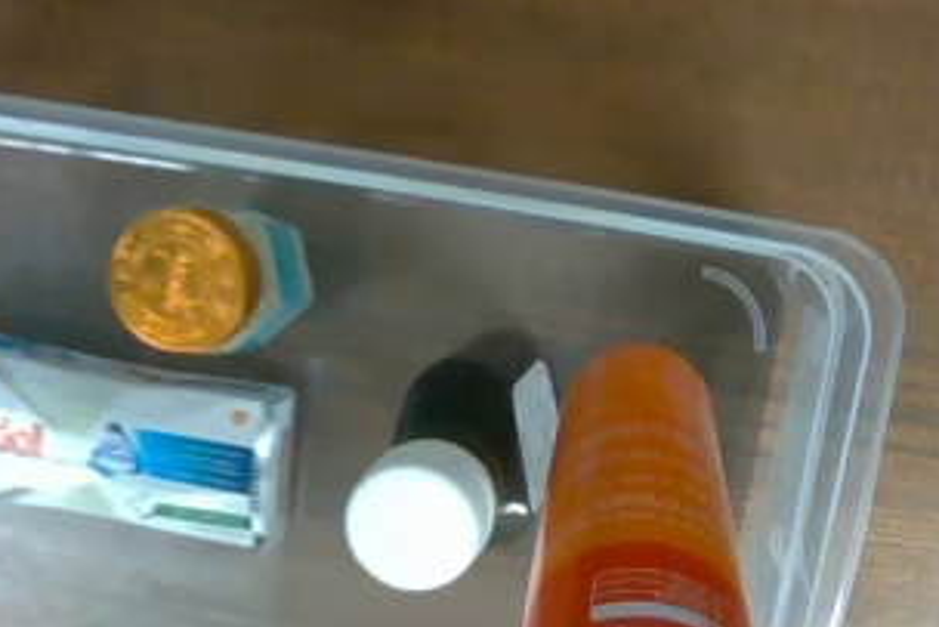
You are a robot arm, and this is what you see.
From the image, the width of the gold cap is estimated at 41 millimeters.
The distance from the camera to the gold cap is 269 millimeters.
